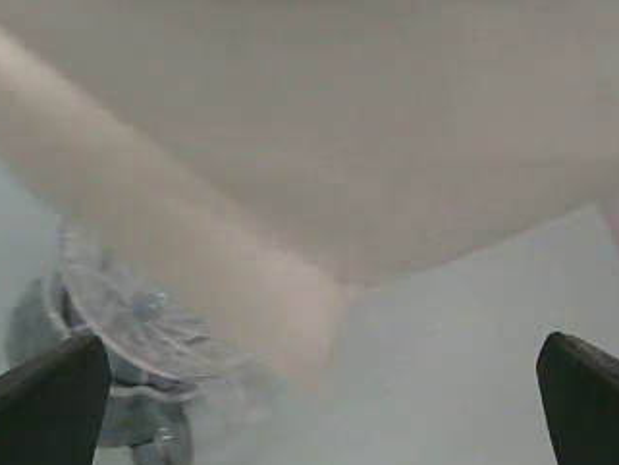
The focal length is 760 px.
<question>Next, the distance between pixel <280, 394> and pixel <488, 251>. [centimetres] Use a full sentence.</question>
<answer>distance from pixel <280, 394> to pixel <488, 251> is roughly 22.4cm</answer>
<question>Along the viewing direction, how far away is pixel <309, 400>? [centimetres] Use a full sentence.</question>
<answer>The camera sees pixel <309, 400> at a depth of 48.9cm.</answer>
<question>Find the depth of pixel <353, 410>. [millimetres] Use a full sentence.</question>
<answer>Pixel <353, 410> lies at roughly 500mm from the camera.</answer>
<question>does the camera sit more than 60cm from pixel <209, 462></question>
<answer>no</answer>
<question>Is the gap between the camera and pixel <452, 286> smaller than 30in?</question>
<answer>yes</answer>
